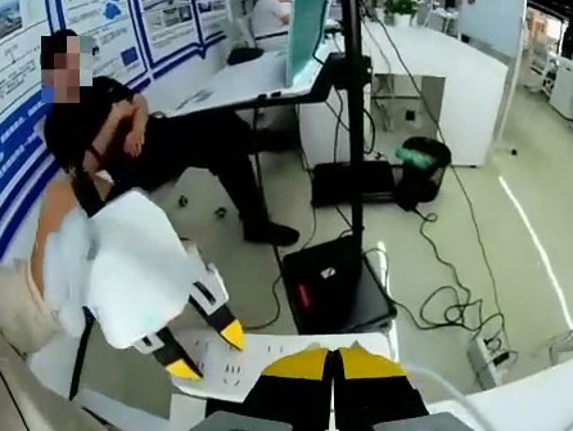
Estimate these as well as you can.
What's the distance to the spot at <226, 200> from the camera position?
Measured from the camera, the spot at <226, 200> is 64.8 in away.
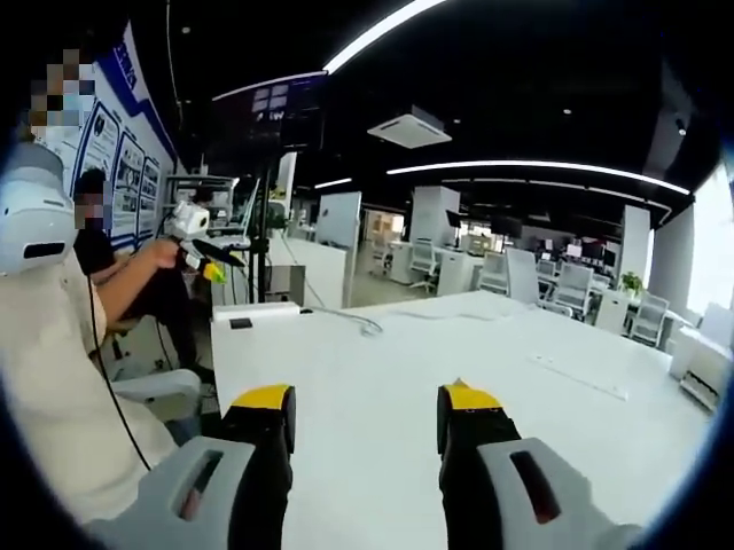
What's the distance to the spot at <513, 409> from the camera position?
Measured from the camera, the spot at <513, 409> is 11.1 in away.
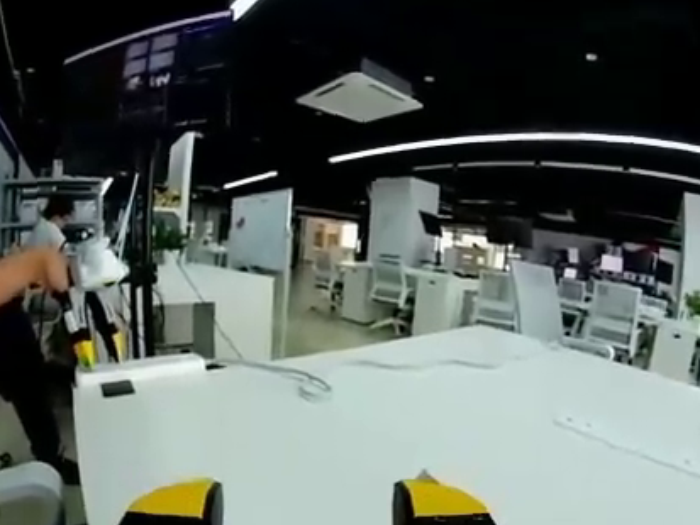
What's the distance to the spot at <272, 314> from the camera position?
Measured from the camera, the spot at <272, 314> is 85.7 in away.
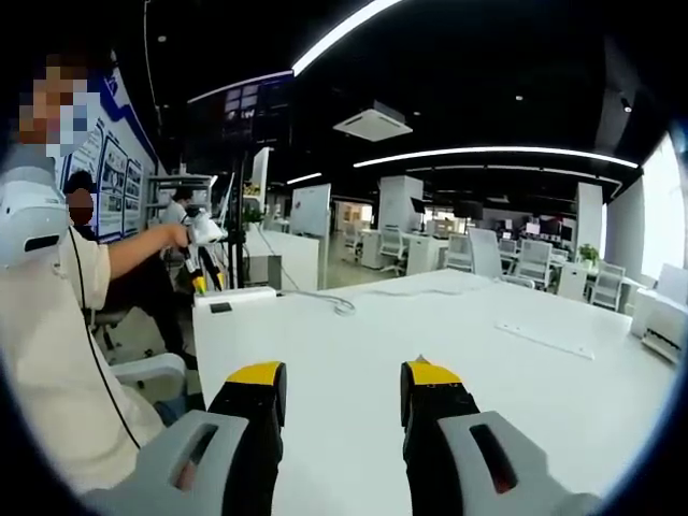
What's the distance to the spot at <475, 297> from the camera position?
Measured from the camera, the spot at <475, 297> is 26.5 in away.
